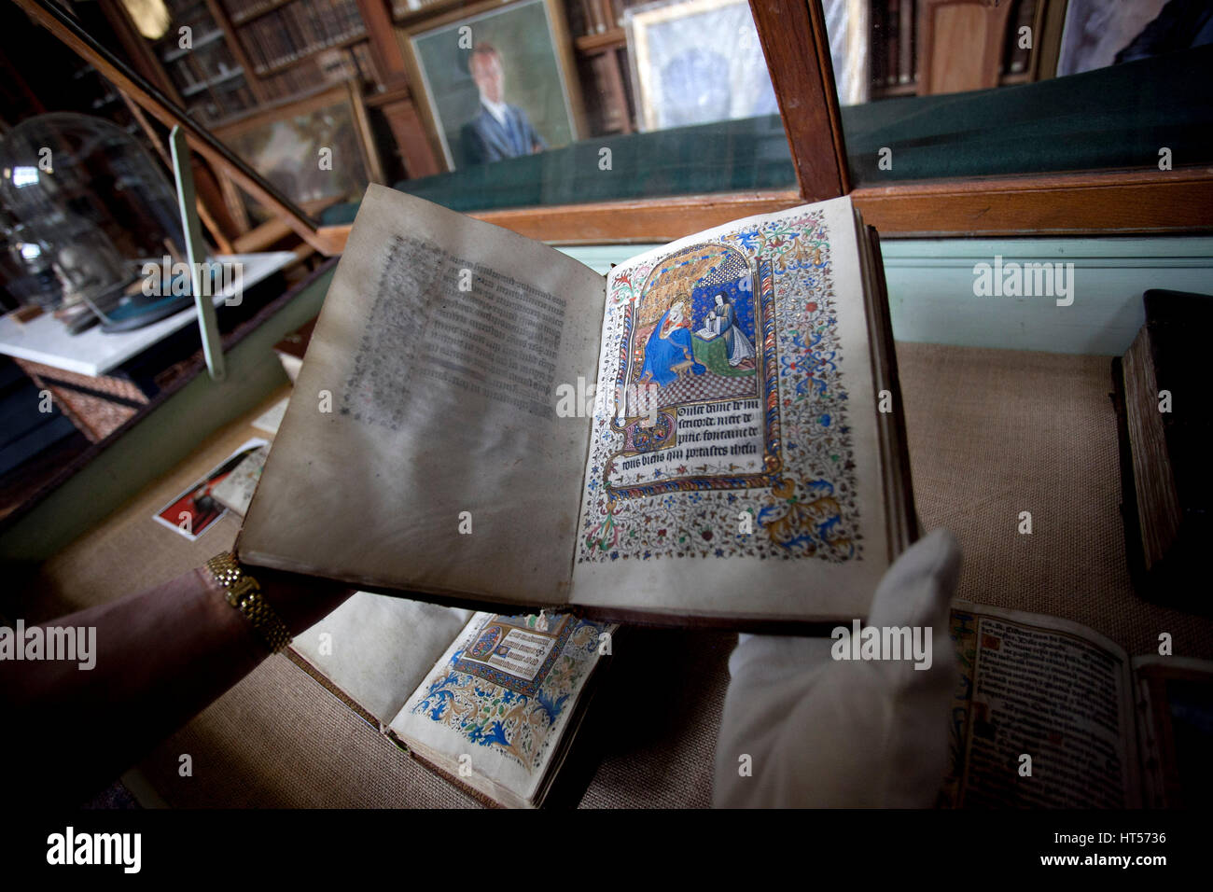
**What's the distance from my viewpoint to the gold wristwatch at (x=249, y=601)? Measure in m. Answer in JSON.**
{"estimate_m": 0.355}

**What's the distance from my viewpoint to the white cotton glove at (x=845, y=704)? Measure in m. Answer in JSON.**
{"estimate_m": 0.279}

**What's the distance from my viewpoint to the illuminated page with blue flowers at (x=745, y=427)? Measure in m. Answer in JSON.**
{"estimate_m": 0.364}

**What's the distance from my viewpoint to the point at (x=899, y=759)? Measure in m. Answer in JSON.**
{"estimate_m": 0.265}

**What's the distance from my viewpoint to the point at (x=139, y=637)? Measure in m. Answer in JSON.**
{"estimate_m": 0.337}

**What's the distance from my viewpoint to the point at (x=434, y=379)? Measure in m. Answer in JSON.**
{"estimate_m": 0.388}

